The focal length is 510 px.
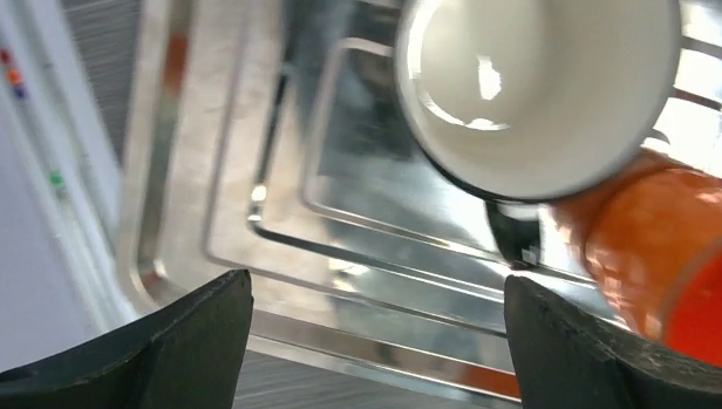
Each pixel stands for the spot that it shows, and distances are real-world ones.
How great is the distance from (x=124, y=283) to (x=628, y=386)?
0.865ft

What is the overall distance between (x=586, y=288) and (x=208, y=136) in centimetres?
21.8

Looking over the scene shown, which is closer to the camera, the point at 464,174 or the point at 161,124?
the point at 464,174

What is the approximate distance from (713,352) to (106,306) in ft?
1.026

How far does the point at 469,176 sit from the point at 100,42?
0.631ft

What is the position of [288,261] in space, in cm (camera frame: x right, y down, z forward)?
(-3.9, 3.1, 27.8)

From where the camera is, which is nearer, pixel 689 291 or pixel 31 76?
pixel 689 291

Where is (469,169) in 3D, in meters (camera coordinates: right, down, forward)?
(0.037, -0.012, 0.171)

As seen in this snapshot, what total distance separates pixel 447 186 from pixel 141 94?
0.155 meters

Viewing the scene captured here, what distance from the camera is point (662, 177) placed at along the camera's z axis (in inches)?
8.97

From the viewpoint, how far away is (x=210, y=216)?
27.3 centimetres

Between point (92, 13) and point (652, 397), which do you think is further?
point (92, 13)

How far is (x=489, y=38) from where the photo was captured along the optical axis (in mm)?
238

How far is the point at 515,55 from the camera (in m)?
0.240

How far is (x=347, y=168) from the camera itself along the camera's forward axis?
0.855 feet

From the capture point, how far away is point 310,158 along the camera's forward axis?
0.854 ft

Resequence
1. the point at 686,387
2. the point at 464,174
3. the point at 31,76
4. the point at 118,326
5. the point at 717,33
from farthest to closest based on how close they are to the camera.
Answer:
the point at 118,326 → the point at 31,76 → the point at 717,33 → the point at 464,174 → the point at 686,387

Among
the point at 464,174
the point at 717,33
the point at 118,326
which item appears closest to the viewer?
the point at 464,174

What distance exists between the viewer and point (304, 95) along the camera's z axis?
0.823 feet

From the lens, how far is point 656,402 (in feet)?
0.208

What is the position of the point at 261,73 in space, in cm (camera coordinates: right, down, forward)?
(-4.7, -6.3, 24.9)

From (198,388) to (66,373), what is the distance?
1.46 inches

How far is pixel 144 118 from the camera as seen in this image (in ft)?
0.817
